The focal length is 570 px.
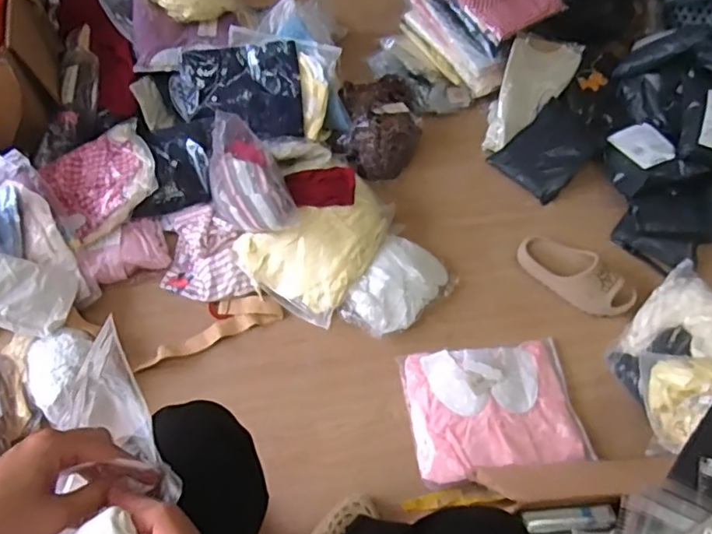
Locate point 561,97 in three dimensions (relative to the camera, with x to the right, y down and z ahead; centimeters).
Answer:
(50.4, -41.8, 143.4)

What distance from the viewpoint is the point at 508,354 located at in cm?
113.3

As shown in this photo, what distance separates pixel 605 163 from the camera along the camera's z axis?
137.7cm

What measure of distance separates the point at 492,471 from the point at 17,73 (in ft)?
3.749

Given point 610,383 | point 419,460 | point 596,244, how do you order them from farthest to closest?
point 596,244, point 610,383, point 419,460

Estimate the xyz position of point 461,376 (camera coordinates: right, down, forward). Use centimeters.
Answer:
(19.8, 20.6, 109.4)

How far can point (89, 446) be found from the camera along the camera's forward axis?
40.4 centimetres

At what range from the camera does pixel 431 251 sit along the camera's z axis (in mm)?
1257

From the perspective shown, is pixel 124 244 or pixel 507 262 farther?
pixel 507 262

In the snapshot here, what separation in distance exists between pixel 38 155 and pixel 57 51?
0.822ft

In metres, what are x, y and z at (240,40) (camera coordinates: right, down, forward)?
(-0.256, -0.502, 1.242)

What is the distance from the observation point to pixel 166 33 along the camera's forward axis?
126.6 cm

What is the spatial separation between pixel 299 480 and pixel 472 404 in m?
0.344

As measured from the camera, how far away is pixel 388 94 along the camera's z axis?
4.492 feet

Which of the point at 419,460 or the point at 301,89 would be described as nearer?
the point at 419,460

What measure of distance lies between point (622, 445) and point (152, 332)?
910 mm

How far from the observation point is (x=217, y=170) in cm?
110.0

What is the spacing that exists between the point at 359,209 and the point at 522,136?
1.621 feet

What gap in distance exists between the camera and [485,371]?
3.609 ft

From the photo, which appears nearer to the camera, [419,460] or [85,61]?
[419,460]

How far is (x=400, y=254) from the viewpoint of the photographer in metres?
1.191

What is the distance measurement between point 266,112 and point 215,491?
3.053ft

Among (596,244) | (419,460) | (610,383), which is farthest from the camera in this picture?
(596,244)
